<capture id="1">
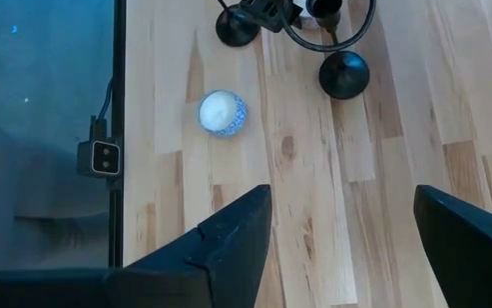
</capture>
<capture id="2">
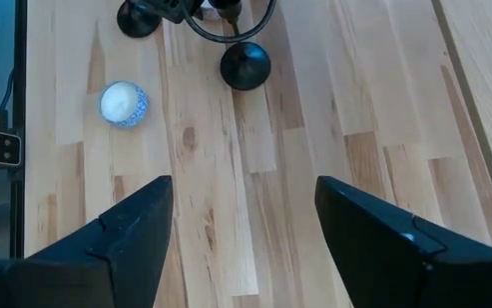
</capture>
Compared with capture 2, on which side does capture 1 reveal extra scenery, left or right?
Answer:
Left
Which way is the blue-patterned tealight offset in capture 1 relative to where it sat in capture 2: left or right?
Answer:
Right
